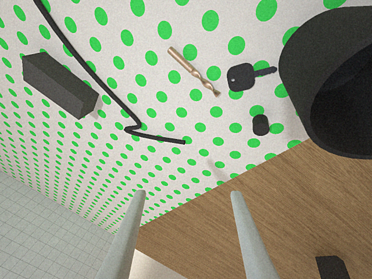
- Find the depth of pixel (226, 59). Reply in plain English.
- The range from the camera to pixel (226, 59) is 162 millimetres.
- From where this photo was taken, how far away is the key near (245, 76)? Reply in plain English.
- The distance from the camera to the key near (245, 76) comes out to 163 millimetres.
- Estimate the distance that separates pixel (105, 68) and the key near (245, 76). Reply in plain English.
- Measured in 3D, the distance from pixel (105, 68) to the key near (245, 76) is 172 millimetres.
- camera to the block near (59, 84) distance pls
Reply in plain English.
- From the lens, the block near (59, 84) is about 207 millimetres away.
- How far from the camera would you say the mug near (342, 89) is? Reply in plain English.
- The depth of the mug near (342, 89) is 139 millimetres.
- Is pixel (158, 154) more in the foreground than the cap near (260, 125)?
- no
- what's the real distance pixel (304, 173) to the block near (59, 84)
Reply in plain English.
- A straight line from pixel (304, 173) to the block near (59, 84) would be 1438 millimetres long.
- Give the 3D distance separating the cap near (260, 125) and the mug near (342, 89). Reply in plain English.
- Measured point to point, the cap near (260, 125) and the mug near (342, 89) are 70 millimetres apart.
